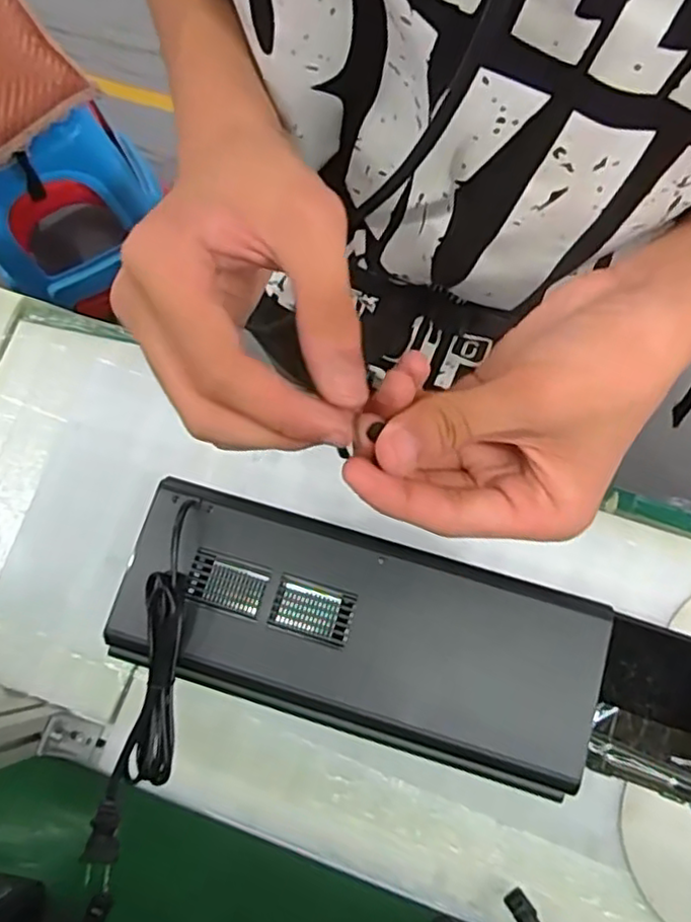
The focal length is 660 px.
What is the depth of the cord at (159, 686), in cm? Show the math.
Endpoints: (197, 502), (99, 921)
Physical span ≈ 29.7 cm
Span in pixels = √((197 − 99)² + (921 − 502)²) = 430 px
Depth = focal length × physical span ÷ span in pixels = 660 × 29.7 ÷ 430 = 45.6 cm
